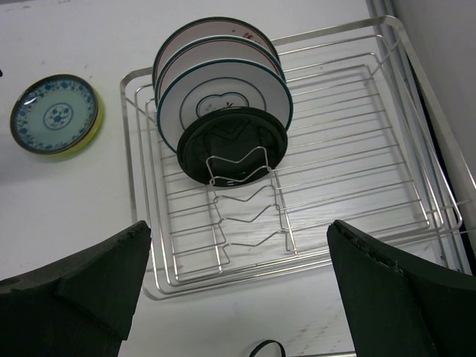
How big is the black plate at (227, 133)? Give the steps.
Physical size ≈ 14.5 cm
Edges: (178, 146), (286, 146)
Size in the image = 286 - 178 = 108 px
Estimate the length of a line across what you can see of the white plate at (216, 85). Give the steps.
Physical size ≈ 16.3 cm
Edges: (157, 113), (286, 87)
Size in the image = sqrt((286 - 157)^2 + (113 - 87)^2) = 132 px
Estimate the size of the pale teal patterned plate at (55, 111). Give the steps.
Physical size ≈ 14.9 cm
Edges: (21, 146), (86, 82)
Size in the image = sqrt((86 - 21)^2 + (146 - 82)^2) = 91 px
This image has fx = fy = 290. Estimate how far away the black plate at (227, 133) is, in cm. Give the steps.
Depth = focal length * physical size / size in the image = 290 * 14.5 / 108 = 38.9 cm
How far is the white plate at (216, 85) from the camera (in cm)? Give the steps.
Depth = focal length * physical size / size in the image = 290 * 16.3 / 132 = 35.8 cm
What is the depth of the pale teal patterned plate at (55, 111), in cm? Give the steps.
Depth = focal length * physical size / size in the image = 290 * 14.9 / 91 = 47.5 cm
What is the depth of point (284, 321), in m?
0.404
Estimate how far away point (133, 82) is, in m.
0.528
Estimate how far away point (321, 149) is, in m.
0.468
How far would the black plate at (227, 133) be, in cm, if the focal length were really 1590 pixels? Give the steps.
Depth = focal length * physical size / size in the image = 1590 * 14.5 / 108 = 213.5 cm
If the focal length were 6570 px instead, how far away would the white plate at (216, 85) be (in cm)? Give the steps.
Depth = focal length * physical size / size in the image = 6570 * 16.3 / 132 = 811.3 cm
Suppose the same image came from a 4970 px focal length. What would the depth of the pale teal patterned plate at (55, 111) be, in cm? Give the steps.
Depth = focal length * physical size / size in the image = 4970 * 14.9 / 91 = 813.8 cm
